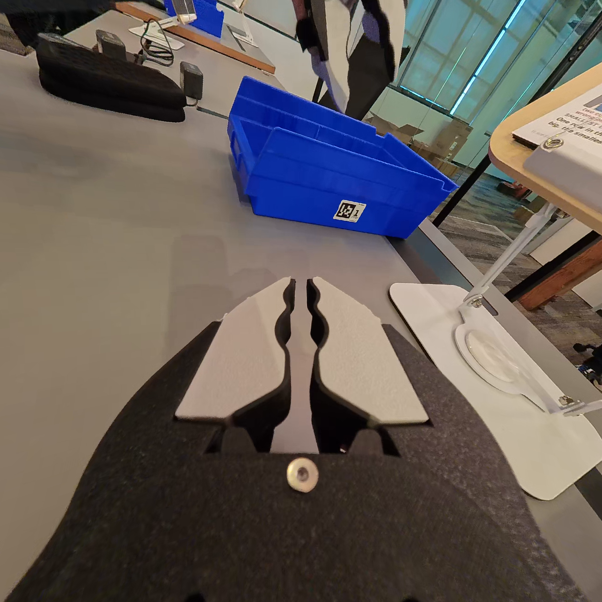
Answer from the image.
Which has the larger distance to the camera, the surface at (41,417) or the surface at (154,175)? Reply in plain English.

The surface at (154,175) is further away.

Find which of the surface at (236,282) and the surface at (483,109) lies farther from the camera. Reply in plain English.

The surface at (483,109) is further.

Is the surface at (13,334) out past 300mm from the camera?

No.

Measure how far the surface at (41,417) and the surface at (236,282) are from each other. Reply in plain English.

Best guess: 150mm.

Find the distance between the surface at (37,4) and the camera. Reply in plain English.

About 206mm.

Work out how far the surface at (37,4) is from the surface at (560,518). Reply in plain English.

Best guess: 575mm.

